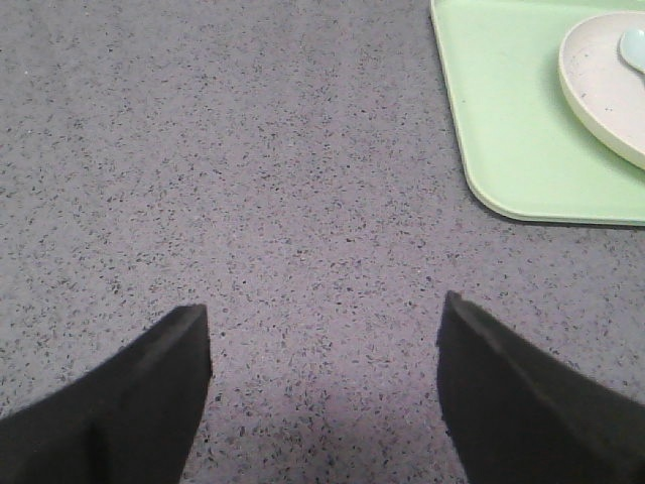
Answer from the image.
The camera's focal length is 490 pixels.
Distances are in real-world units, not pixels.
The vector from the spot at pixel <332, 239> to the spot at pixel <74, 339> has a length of 14.9 centimetres.
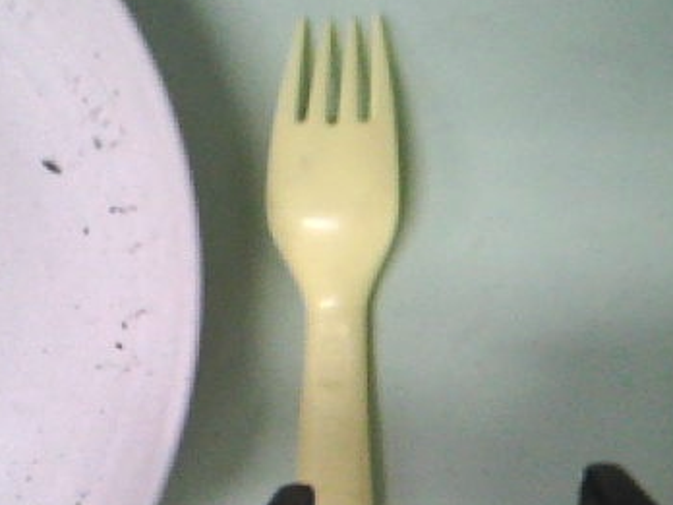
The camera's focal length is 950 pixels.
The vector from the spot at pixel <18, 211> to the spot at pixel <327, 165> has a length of 6.3 centimetres.
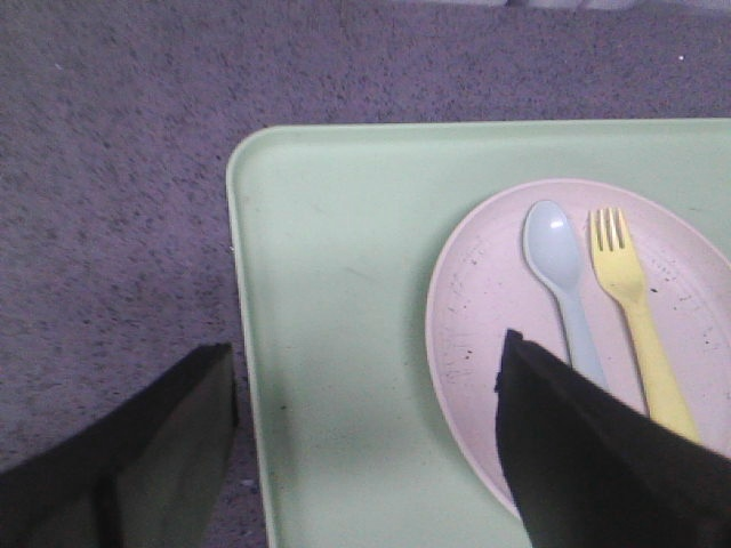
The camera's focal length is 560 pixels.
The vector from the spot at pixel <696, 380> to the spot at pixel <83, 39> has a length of 38.7 centimetres.
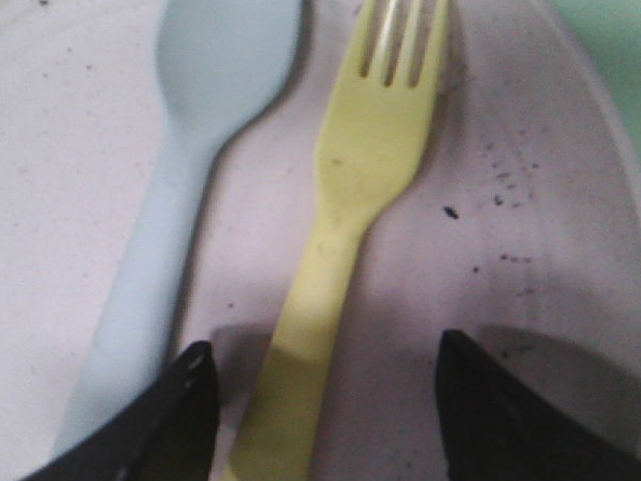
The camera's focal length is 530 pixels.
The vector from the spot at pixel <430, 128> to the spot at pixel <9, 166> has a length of 10.6 centimetres.
